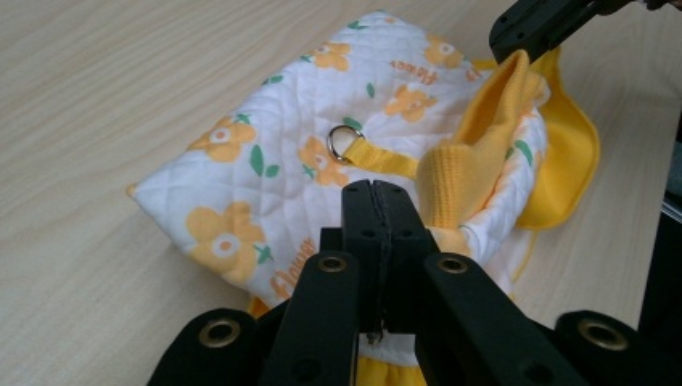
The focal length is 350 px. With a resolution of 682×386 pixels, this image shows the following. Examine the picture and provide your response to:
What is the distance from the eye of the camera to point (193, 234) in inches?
5.00

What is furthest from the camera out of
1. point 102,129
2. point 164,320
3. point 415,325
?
point 102,129

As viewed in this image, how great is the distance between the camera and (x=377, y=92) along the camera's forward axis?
0.196 metres

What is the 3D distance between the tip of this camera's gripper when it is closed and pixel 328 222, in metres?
0.049

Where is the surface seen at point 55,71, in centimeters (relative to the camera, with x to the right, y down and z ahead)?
(-15.7, -6.7, 19.0)

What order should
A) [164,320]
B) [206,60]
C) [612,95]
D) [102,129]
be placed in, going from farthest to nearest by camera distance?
[612,95]
[206,60]
[102,129]
[164,320]

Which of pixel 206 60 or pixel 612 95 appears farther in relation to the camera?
pixel 612 95

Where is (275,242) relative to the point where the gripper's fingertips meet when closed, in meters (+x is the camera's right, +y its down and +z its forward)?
(-0.036, 0.012, 0.028)

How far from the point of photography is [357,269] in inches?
2.74

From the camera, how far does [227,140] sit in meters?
0.142

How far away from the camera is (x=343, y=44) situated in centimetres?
19.8

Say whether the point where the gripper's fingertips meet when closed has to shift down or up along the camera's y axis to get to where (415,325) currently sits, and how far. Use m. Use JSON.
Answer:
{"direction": "down", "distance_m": 0.023}

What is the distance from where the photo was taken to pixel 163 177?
0.424 ft

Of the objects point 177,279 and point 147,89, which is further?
point 147,89

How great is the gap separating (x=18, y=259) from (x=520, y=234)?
0.239 metres

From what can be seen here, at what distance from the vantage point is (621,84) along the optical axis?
289mm

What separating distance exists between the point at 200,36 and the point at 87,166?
110 mm

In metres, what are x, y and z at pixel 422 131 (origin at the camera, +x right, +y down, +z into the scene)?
(0.045, -0.035, 0.196)

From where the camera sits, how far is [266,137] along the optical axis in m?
0.150

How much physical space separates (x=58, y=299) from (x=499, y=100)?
198 millimetres

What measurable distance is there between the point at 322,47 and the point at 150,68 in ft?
0.335

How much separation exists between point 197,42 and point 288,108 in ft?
0.337

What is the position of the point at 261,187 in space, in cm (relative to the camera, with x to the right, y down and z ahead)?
(-3.3, -0.2, 14.4)

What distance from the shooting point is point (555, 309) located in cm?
17.8

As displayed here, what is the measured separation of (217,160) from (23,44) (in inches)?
6.26

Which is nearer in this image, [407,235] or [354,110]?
[407,235]

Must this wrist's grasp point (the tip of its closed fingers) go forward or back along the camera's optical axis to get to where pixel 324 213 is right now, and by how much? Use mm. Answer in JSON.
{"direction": "forward", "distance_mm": 48}
